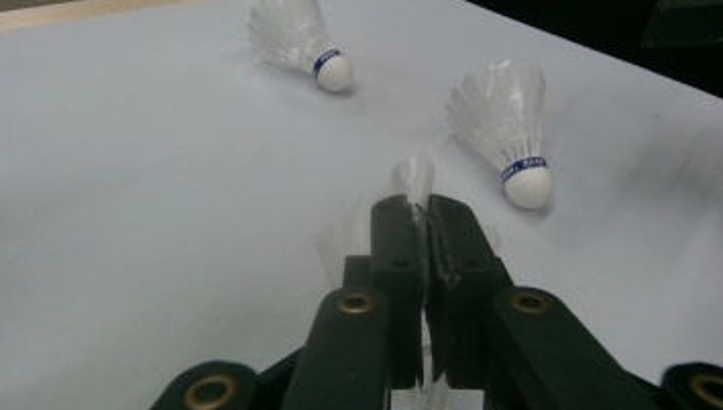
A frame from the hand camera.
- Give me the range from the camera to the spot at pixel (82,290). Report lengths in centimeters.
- 18.6 centimeters.
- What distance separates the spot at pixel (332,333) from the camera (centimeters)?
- 6.6 centimeters.
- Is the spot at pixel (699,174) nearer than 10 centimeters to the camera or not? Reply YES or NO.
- NO.
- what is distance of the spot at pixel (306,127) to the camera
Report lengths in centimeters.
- 29.0 centimeters.
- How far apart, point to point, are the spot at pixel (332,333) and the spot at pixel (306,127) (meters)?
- 0.237 meters.
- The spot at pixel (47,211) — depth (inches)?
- 8.5 inches.
